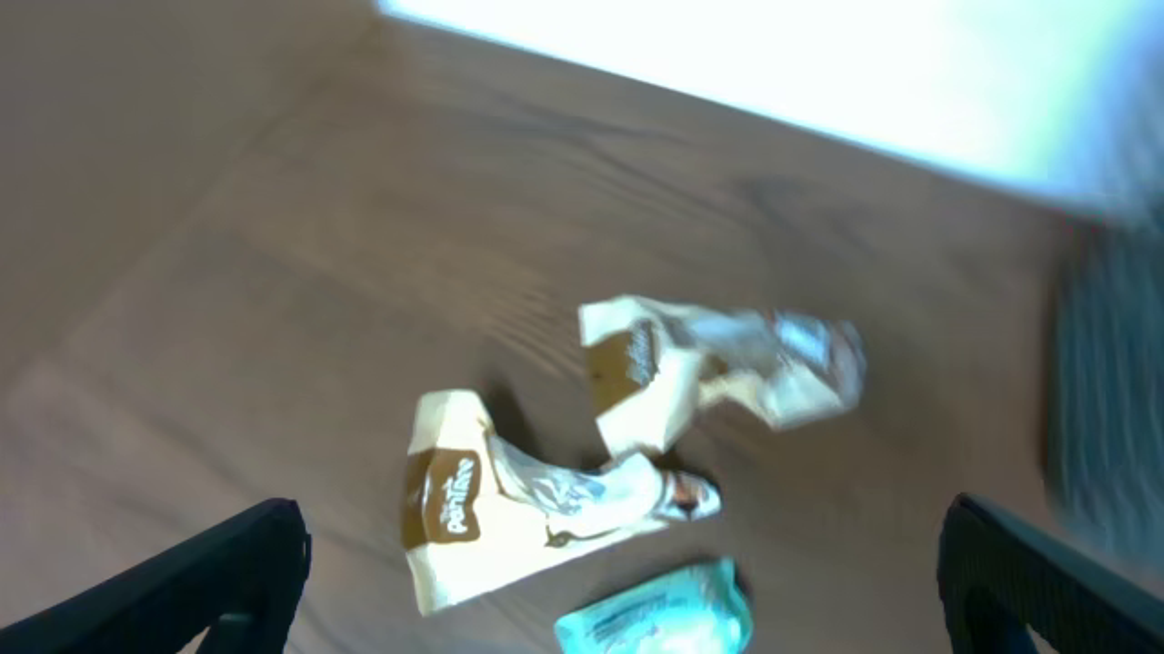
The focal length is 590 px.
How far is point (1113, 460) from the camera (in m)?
0.360
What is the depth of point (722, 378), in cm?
45.5
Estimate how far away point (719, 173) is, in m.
0.580
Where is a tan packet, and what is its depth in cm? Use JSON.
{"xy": [681, 356], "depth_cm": 42.6}
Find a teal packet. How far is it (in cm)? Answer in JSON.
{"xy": [681, 614], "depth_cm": 35.4}
